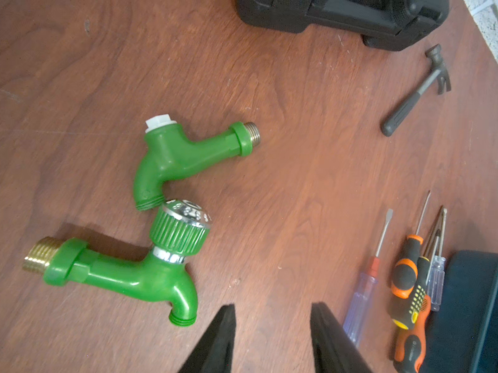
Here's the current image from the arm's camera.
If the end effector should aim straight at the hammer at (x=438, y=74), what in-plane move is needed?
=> In the plane at right angles to the fingers, the tool must move to align with the hammer at (x=438, y=74) by 24.8 cm to the right and 9.0 cm up.
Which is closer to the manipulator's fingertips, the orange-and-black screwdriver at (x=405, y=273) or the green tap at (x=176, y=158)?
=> Between the orange-and-black screwdriver at (x=405, y=273) and the green tap at (x=176, y=158), my fingertips are closest to the green tap.
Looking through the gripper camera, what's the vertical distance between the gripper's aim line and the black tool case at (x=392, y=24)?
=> In the end effector frame, the vertical misalignment between the approach axis and the black tool case at (x=392, y=24) is 13.4 cm up.
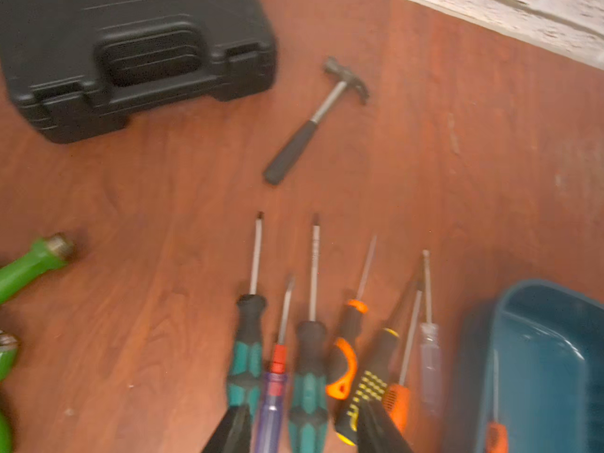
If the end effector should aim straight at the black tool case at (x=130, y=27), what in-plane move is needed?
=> In the plane at right angles to the fingers, the tool must move to align with the black tool case at (x=130, y=27) by 16.1 cm to the left and 11.0 cm up.
